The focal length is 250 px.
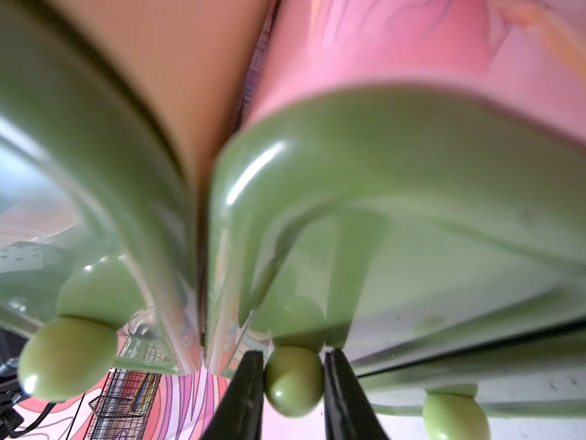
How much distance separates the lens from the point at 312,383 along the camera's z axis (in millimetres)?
89

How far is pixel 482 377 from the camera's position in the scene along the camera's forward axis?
88 mm

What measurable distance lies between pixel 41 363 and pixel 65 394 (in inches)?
0.45

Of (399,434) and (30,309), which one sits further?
(399,434)

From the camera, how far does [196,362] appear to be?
131 mm

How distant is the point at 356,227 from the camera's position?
0.163 feet

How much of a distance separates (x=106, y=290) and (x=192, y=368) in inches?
3.11

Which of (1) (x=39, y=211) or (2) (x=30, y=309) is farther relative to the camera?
(2) (x=30, y=309)

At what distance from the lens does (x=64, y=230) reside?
5.8cm

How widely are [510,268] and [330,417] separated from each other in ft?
0.199

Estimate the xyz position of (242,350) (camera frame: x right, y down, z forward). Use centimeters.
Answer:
(-2.2, 5.4, 11.3)

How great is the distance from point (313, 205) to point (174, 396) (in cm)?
79.8

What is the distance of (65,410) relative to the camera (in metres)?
0.541

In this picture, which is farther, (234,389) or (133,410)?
(133,410)

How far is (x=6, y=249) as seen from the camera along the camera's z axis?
0.066 meters

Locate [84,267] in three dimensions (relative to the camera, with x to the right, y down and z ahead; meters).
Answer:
(-0.055, 0.012, 0.068)

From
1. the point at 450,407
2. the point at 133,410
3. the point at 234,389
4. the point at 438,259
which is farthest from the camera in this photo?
the point at 133,410

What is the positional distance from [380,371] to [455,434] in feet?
0.114

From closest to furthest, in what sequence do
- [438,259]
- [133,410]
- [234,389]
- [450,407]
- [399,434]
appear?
1. [438,259]
2. [234,389]
3. [450,407]
4. [399,434]
5. [133,410]

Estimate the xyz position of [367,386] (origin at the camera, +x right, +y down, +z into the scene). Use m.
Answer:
(0.037, 0.077, 0.124)

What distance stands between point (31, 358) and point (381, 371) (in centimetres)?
12.4

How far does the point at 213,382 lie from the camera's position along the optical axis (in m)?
0.686

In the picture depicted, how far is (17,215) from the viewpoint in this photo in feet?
0.184
